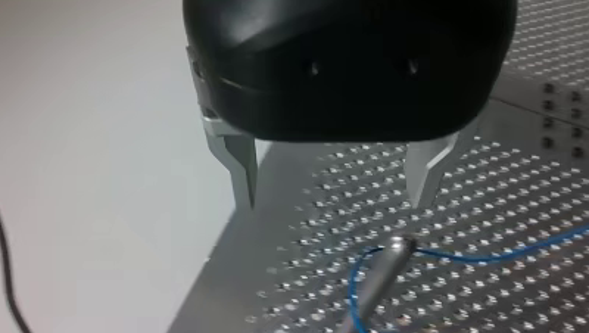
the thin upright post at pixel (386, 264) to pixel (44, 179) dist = 315 millimeters
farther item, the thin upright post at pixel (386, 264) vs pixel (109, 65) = pixel (109, 65)
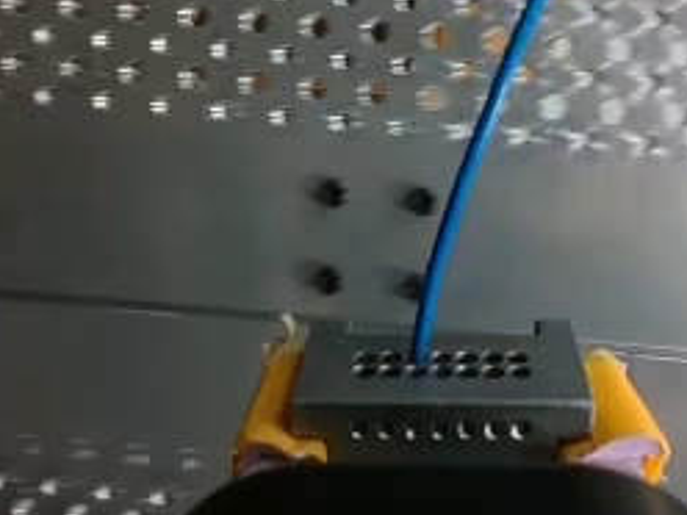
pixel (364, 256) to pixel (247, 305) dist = 44 millimeters
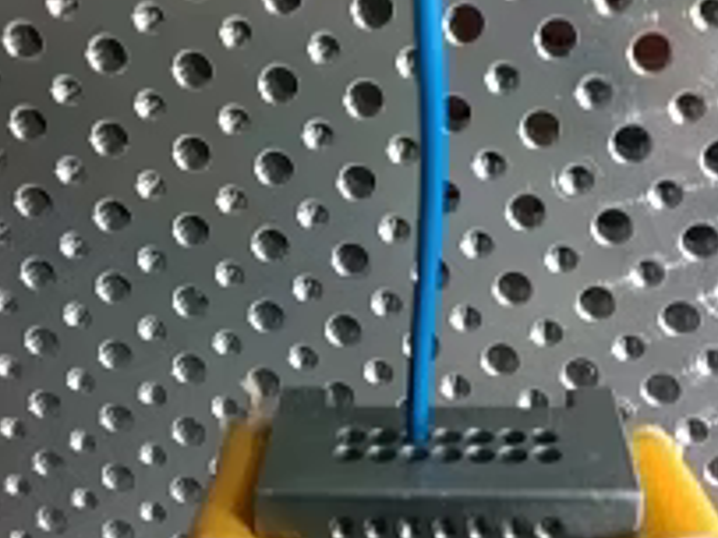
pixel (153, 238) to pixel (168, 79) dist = 41 millimeters
